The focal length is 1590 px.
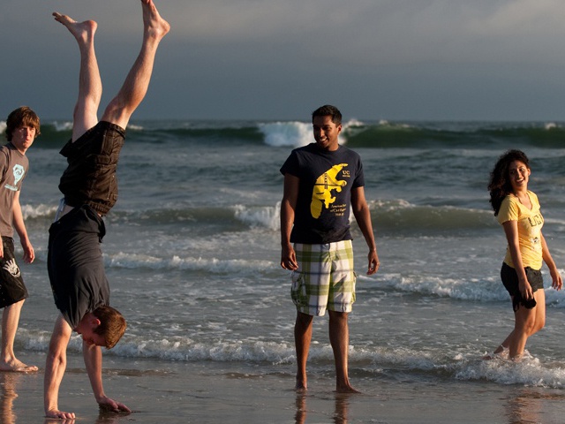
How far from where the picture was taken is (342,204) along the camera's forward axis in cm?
1002

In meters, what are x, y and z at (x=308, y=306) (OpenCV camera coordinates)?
(0.17, 0.60, 10.11)

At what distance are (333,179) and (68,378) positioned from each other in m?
2.29

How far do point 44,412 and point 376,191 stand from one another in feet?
89.9

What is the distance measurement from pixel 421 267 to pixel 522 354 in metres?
7.70

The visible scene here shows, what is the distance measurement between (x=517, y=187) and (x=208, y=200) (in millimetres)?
21962

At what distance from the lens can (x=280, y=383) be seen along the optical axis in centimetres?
1077

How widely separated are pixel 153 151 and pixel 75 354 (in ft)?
150

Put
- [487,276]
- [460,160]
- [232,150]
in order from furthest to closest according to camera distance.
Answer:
[232,150]
[460,160]
[487,276]

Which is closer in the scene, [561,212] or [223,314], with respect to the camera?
[223,314]

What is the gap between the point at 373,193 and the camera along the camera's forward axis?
35.1 meters

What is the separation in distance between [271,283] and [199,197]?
16.3m

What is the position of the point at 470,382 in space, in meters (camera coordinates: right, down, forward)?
(1.30, 1.18, 10.99)

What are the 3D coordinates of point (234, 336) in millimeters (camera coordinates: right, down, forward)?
(-402, 1045, 13259)

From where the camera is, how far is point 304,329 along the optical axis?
10326 millimetres

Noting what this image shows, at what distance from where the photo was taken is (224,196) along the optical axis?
1331 inches

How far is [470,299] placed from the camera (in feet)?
51.7

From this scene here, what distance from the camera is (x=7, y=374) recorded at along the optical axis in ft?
35.4

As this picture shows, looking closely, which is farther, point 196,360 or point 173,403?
point 196,360

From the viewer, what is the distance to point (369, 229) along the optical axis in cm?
1039

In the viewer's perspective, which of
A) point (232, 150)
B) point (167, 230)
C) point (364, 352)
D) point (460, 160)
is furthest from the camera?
point (232, 150)

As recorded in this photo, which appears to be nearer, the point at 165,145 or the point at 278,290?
the point at 278,290

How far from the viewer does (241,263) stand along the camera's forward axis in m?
18.9
